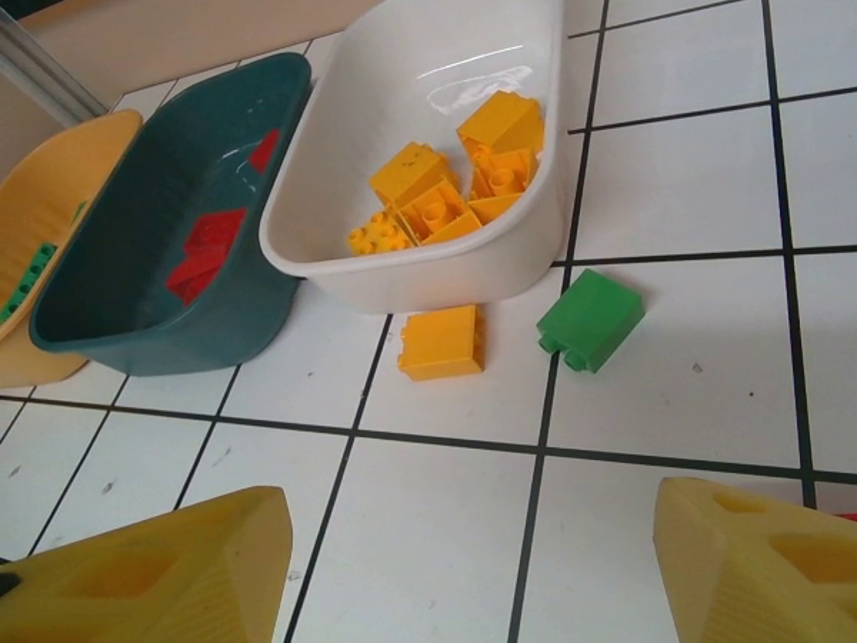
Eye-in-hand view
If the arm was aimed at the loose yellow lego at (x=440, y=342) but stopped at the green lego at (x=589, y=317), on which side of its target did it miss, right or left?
Right.
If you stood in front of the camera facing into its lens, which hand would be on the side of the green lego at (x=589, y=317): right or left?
Left.
